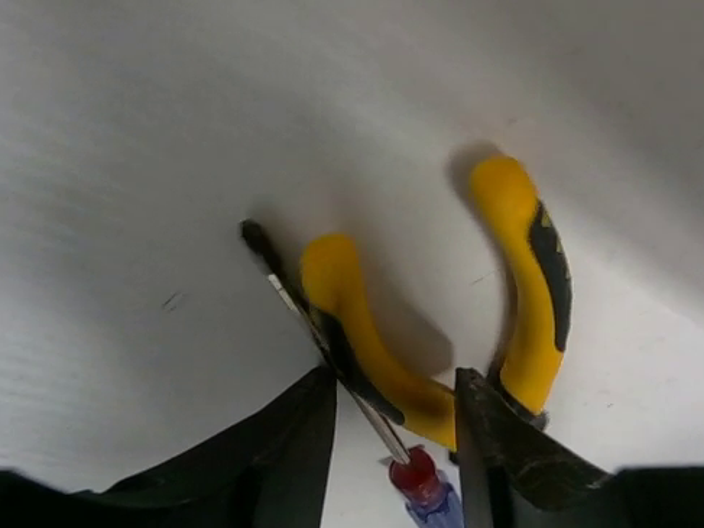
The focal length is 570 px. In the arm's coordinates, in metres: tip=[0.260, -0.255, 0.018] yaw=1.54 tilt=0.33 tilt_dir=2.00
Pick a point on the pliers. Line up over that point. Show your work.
Pliers: at (417, 402)
Where the gripper would land: (393, 378)
Error right in the picture ≈ 0.004 m
Error up in the picture ≈ -0.003 m
Picture right, in the arm's axes = (cos(yaw), sin(yaw)) = (cos(1.54), sin(1.54)) = (0.031, 1.000)
Picture up, in the arm's axes = (-sin(yaw), cos(yaw)) = (-1.000, 0.031)
Move = error right × picture right + error up × picture up = 0.004 × (0.031, 1.000) + (-0.003) × (-1.000, 0.031) = (0.003, 0.004) m
New position = tip + move = (0.260, -0.255) + (0.003, 0.004) = (0.263, -0.251) m
Distance to move = √(0.003² + 0.004²) = 0.005 m
Already lined up (within 0.02 m)? 0.005 < 0.02, so yes
